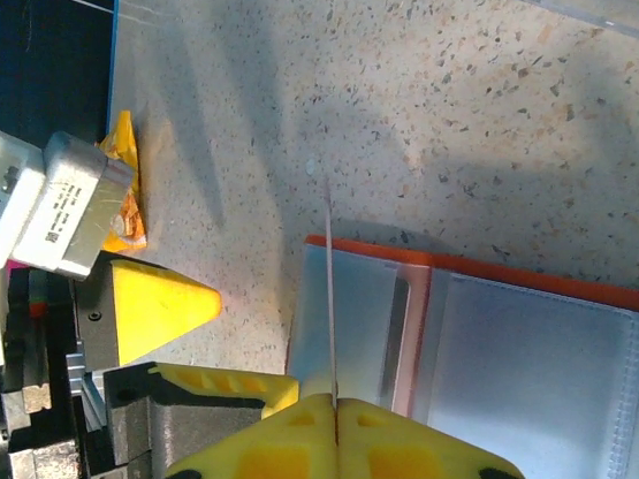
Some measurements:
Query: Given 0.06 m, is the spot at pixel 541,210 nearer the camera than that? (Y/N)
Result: N
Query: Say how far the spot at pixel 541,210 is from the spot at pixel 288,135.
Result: 0.145 m
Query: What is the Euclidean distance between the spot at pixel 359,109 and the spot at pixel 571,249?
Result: 0.108 m
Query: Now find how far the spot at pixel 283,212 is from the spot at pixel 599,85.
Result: 0.156 m
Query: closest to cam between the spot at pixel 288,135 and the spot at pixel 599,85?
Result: The spot at pixel 599,85
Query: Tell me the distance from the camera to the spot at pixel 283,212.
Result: 0.240 m
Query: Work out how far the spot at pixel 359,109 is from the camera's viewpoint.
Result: 0.195 m
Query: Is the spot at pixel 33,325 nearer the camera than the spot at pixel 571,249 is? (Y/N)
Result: N
